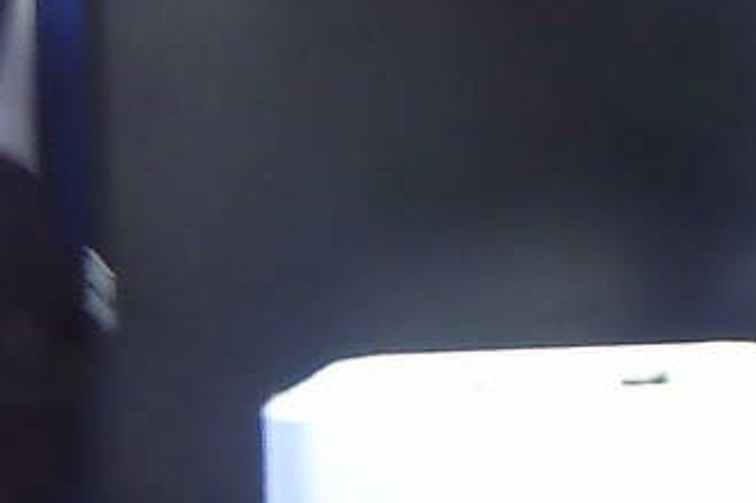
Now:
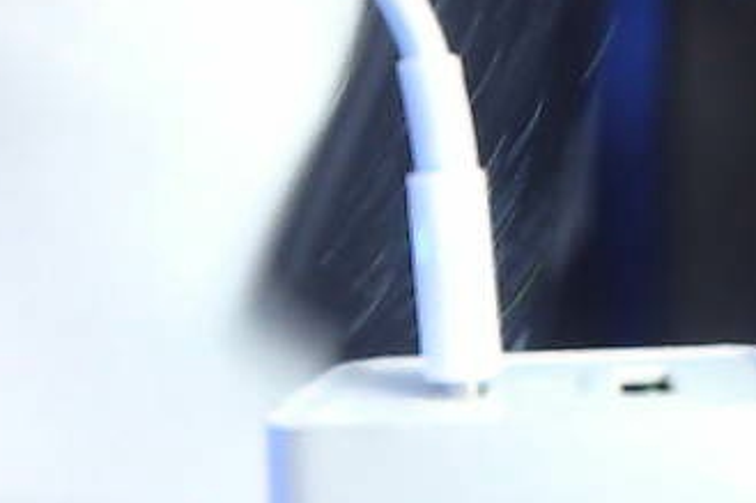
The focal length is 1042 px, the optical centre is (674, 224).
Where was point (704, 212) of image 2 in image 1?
[159, 76]
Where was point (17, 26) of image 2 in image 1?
out of view
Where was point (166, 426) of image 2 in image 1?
out of view
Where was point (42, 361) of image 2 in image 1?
out of view
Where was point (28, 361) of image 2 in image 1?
out of view
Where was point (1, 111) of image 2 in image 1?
out of view
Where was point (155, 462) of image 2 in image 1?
out of view
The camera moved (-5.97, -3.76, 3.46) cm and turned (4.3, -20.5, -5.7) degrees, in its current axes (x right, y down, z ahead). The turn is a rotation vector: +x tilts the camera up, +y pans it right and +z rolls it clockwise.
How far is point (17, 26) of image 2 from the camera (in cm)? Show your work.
Same point in image 1: out of view, so can't triangulate
Depth by eye ≈ 39.9 cm
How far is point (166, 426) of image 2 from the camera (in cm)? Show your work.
Same point in image 1: out of view, so can't triangulate
Depth by eye ≈ 42.3 cm
